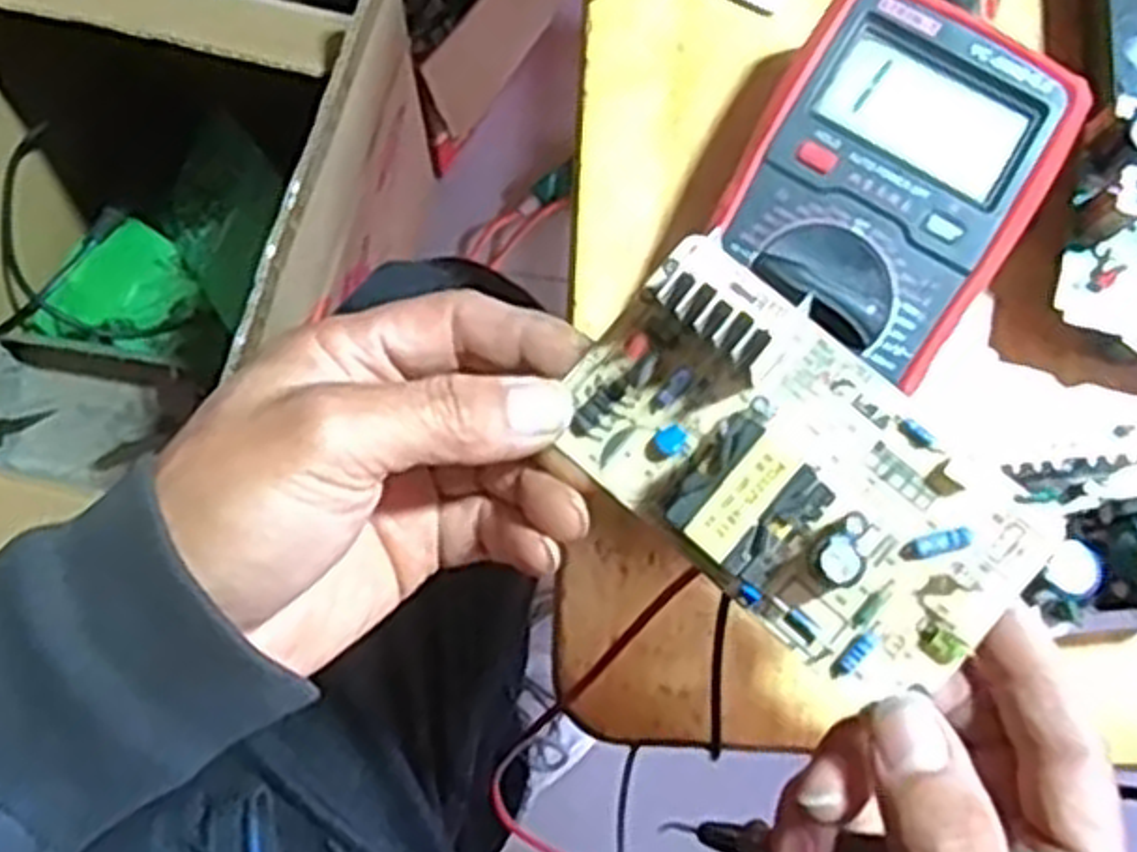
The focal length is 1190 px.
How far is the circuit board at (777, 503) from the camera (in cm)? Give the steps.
Edges: (621, 326), (982, 642)
True size ≈ 12.3 cm
Size in the image = √((982 - 621)² + (642 - 326)²) = 480 px
Distance from the camera = focal length · true size / size in the image = 1190 · 12.3 / 480 = 30.5 cm
